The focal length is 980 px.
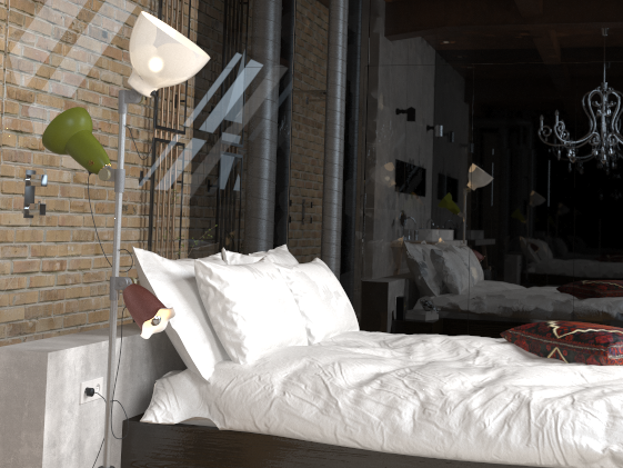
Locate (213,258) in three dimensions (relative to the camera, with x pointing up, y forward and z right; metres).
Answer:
(-0.10, 4.24, -0.42)

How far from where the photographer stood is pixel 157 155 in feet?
13.8

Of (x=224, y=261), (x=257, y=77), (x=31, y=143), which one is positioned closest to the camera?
(x=31, y=143)

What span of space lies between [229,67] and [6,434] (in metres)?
2.34

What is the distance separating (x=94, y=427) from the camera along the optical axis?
11.2ft

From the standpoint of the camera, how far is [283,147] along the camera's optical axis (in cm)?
573

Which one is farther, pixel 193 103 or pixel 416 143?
pixel 416 143

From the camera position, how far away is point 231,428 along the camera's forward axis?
11.3 ft

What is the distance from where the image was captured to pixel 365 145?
663cm

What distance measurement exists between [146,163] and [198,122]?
1.81ft

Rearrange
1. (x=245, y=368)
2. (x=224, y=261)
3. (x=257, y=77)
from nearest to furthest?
(x=245, y=368) → (x=224, y=261) → (x=257, y=77)

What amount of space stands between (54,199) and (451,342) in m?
1.87

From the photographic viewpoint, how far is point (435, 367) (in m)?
3.63

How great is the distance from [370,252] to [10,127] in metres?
3.71

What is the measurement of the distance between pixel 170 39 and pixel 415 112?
371 cm

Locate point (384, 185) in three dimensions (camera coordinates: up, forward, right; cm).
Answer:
(33, 659, 49)

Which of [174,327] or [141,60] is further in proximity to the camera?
[174,327]

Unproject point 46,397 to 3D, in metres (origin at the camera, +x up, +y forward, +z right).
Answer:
(-0.50, 3.11, -0.82)

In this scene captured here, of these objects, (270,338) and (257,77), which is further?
(257,77)

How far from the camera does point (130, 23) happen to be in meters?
3.92

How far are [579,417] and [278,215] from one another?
2.84 meters

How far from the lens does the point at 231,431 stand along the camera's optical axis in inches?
136

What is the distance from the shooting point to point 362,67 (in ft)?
21.8
